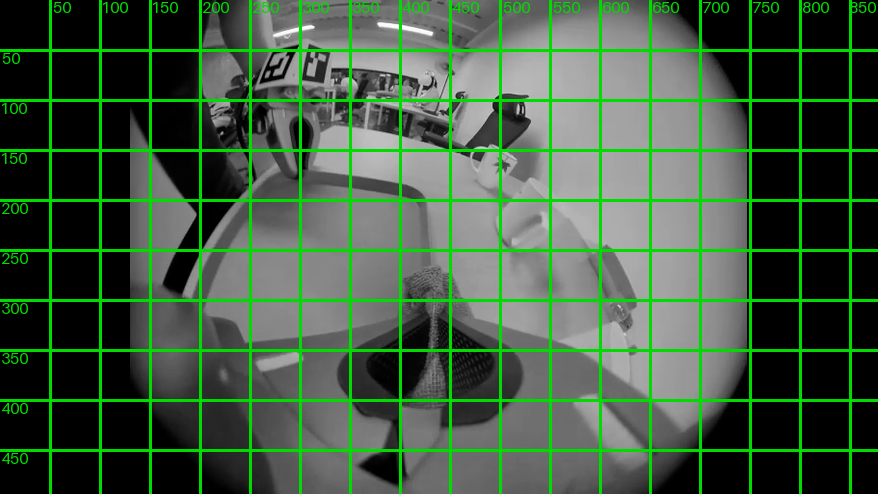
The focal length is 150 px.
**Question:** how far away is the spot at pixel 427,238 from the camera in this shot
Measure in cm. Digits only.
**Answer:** 16.4

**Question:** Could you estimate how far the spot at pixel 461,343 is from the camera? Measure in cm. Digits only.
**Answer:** 7.4

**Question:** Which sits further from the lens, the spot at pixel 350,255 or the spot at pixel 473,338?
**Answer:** spot at pixel 350,255

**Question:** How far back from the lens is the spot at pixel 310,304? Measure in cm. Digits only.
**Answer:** 9.6

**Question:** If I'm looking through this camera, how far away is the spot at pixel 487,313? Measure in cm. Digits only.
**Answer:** 14.5

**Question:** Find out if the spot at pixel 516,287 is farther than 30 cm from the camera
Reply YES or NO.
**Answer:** NO

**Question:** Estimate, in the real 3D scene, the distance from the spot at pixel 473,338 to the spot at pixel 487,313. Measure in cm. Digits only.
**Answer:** 8.9

